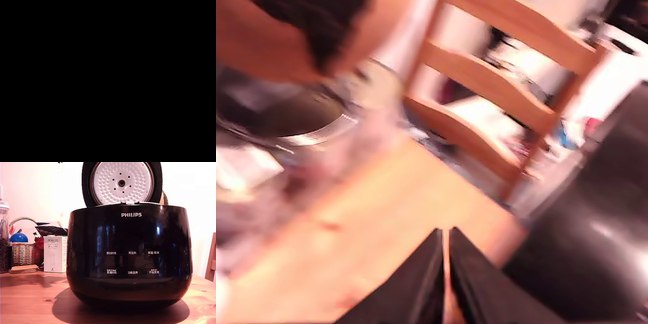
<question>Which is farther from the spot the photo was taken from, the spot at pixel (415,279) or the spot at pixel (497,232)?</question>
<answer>the spot at pixel (497,232)</answer>
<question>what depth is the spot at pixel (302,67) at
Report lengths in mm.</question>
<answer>roughly 409 millimetres</answer>
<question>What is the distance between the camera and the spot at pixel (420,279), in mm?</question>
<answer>roughly 98 millimetres</answer>
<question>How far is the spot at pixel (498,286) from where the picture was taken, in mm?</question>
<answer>roughly 94 millimetres</answer>
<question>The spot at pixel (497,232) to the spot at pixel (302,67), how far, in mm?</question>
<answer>roughly 363 millimetres</answer>
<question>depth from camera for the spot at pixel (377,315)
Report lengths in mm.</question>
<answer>roughly 83 millimetres</answer>
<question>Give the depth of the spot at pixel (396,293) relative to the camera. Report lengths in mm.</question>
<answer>roughly 92 millimetres</answer>
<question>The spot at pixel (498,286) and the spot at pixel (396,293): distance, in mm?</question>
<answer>roughly 22 millimetres</answer>
